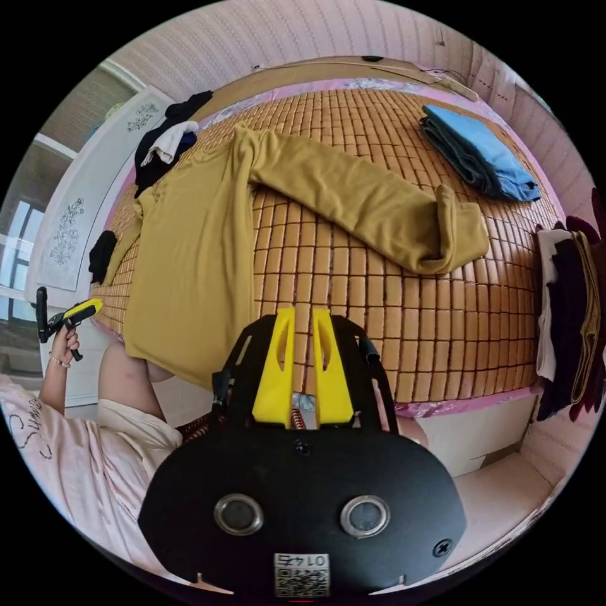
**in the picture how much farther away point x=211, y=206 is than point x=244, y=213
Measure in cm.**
About 4.4 cm further away.

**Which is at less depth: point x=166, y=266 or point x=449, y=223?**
Point x=449, y=223 is nearer the lens.

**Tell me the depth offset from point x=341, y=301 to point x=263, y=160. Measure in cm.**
5.7 cm, approximately.

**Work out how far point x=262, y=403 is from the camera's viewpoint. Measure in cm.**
Around 6.2 cm.

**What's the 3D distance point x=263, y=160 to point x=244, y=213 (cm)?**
About 14.9 cm, straight-line.

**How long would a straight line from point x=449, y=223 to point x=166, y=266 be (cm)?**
Somewhere around 51.4 cm.

